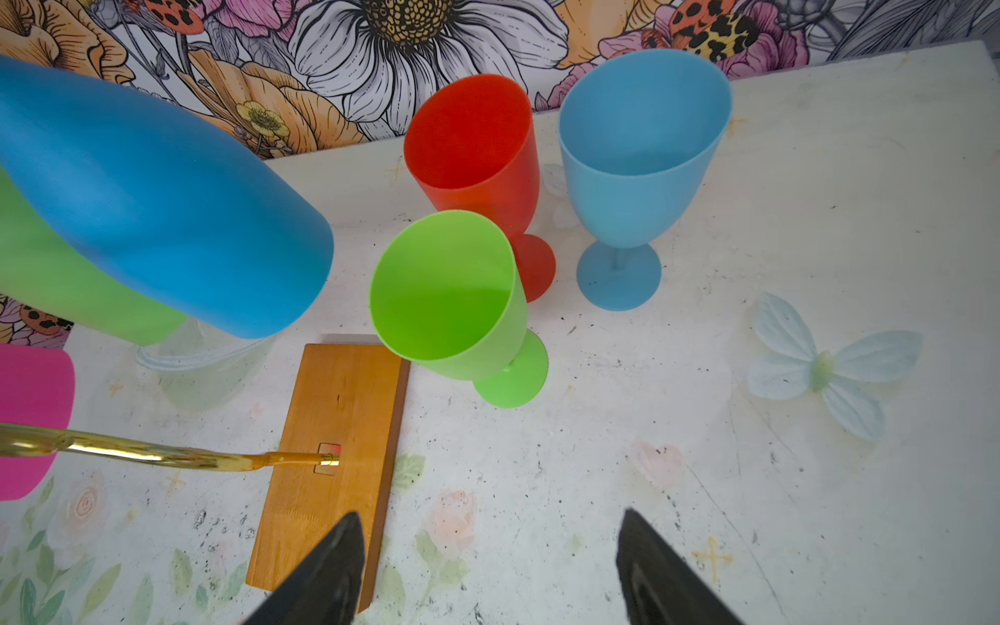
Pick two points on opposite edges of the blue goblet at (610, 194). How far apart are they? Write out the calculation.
Real size ≈ 17.8 cm
Endpoints: (577, 272), (673, 50)
Size in pixels = √((673 - 577)² + (272 - 50)²) = 242 px
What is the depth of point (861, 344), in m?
0.265
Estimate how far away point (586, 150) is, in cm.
22.8
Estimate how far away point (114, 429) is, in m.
0.448
